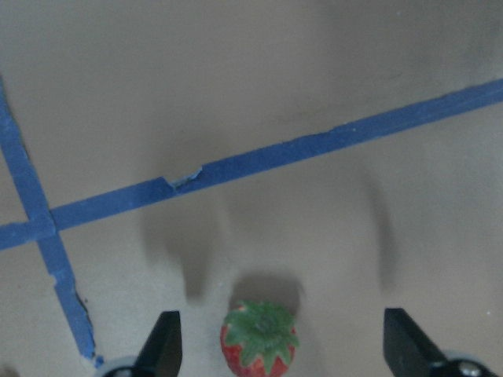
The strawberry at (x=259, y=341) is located 21 millimeters from the end effector's fingertips.
